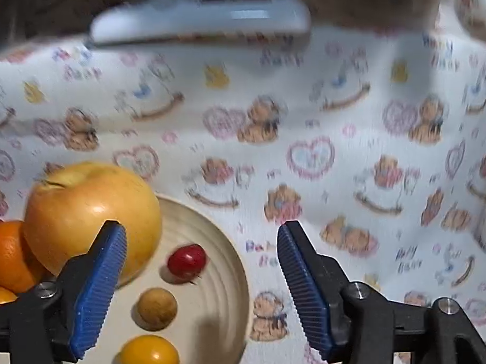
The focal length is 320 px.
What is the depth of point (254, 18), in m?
0.17
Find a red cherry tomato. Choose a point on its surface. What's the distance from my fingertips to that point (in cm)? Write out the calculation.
Where the fingertips would meet: at (204, 232), depth ~ 12.9 cm
Red cherry tomato: at (186, 260), depth ~ 18.9 cm
Ahead = object depth - fingertip depth = 18.9 - 12.9 = 6.0 cm
Right of the fingertips ~ -1.1 cm
Down from the fingertips ~ 3.6 cm
Straight-line distance = sqrt(ahead**2 + right**2 + down**2) = sqrt(6.0**2 + (-1.1)**2 + 3.6**2) = 7.1 cm
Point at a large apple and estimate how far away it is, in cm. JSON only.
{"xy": [91, 215], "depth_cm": 16.1}
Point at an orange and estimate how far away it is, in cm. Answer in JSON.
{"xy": [7, 257], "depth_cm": 16.9}
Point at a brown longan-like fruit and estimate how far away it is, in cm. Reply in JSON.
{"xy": [155, 308], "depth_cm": 16.1}
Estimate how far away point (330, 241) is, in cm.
23.1
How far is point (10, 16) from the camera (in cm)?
22.5
